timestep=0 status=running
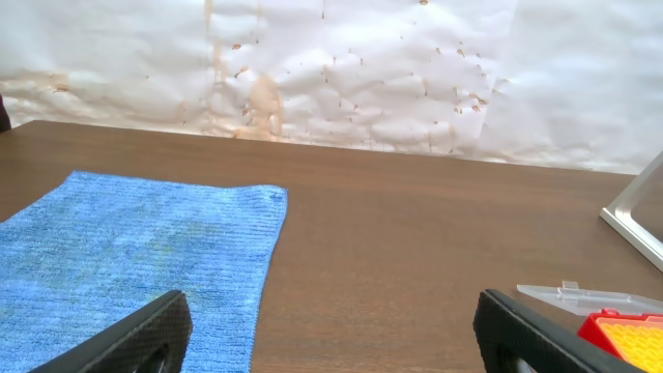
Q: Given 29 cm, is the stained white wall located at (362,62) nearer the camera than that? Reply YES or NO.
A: NO
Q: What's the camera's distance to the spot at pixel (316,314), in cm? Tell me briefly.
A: About 30.1 cm from the camera.
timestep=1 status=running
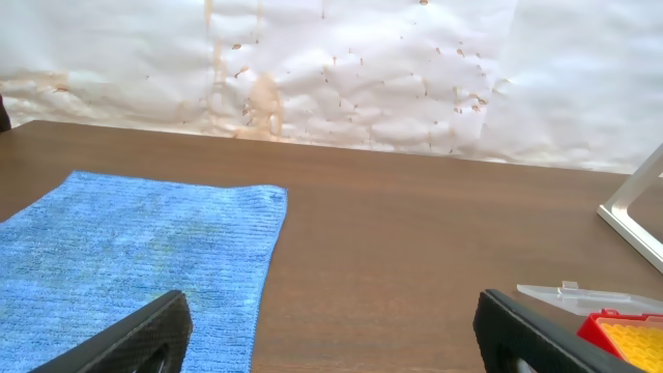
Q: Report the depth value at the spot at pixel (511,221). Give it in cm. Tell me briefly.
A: Around 46.3 cm.
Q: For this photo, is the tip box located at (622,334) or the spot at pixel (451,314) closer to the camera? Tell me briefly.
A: The tip box located at (622,334), by the look of it.
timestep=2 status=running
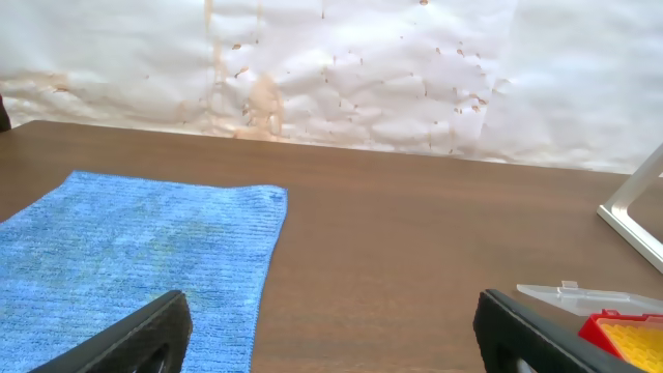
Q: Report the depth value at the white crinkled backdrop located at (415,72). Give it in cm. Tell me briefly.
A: Close to 57.0 cm.
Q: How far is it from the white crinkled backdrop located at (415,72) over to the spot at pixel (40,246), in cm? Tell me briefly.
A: Roughly 56.4 cm.
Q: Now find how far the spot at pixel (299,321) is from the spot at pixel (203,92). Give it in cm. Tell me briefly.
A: It comes to 46.0 cm.
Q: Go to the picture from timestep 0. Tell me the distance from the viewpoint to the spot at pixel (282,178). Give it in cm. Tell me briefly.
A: Its depth is about 50.9 cm.
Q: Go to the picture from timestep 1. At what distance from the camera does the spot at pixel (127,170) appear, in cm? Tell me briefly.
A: Looks like 49.1 cm.
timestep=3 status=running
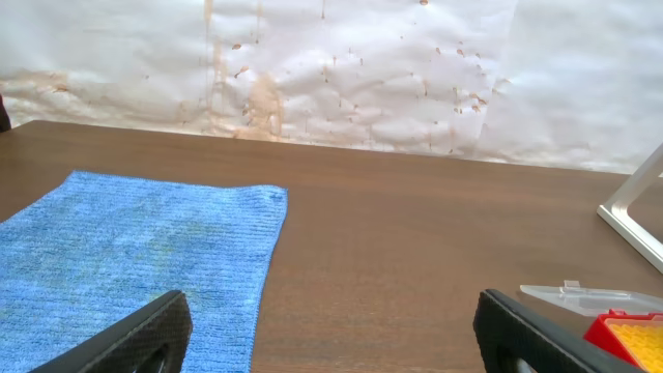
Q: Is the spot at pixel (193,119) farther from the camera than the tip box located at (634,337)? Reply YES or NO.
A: YES
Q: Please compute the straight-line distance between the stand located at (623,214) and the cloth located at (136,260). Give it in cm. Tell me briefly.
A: I get 62.7 cm.
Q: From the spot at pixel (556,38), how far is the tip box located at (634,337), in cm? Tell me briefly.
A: Approximately 48.7 cm.
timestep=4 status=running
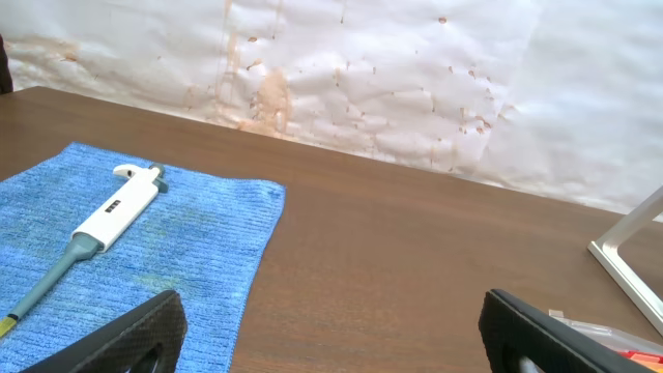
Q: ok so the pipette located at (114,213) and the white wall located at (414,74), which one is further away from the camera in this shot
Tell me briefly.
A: the white wall
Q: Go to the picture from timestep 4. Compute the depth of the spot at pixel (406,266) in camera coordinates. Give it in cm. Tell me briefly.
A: The camera is 38.8 cm from the spot at pixel (406,266).
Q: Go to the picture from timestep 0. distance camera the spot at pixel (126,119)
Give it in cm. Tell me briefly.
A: I'd say 62.5 cm.
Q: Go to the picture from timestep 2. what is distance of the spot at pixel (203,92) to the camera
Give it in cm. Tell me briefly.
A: Looks like 59.7 cm.
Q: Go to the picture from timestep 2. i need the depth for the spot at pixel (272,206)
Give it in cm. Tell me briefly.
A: 43.3 cm.
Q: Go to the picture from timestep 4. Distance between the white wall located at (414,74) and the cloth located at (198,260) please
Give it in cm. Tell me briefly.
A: 45.1 cm or so.
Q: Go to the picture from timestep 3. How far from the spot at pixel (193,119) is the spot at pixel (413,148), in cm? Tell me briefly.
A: Around 41.5 cm, point to point.
